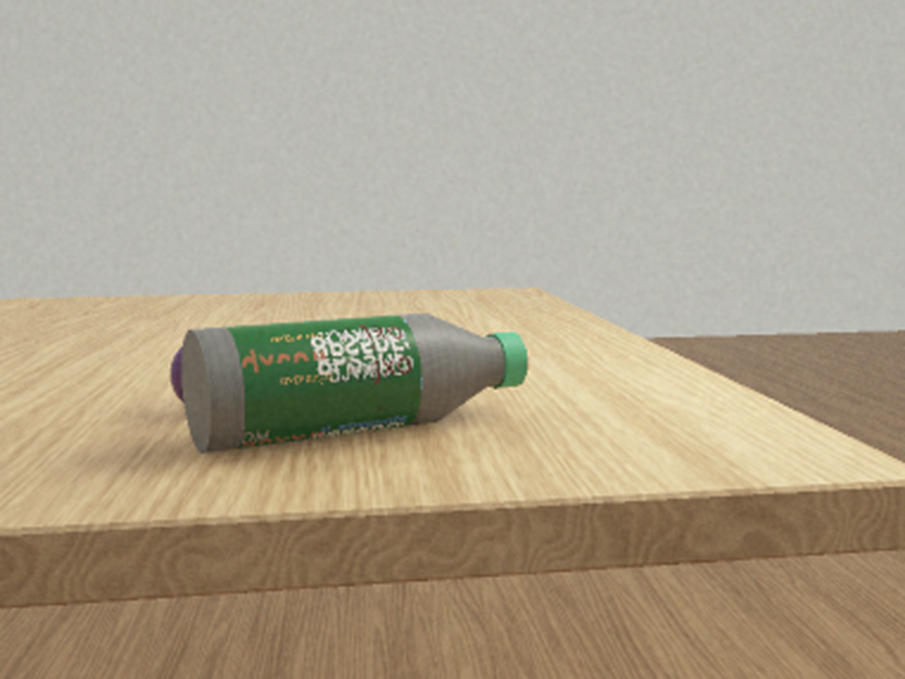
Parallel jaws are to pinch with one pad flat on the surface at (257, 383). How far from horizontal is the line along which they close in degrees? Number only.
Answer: 12
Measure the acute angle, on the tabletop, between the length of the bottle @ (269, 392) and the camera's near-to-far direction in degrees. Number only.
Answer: 63
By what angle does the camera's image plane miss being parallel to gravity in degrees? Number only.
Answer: 8
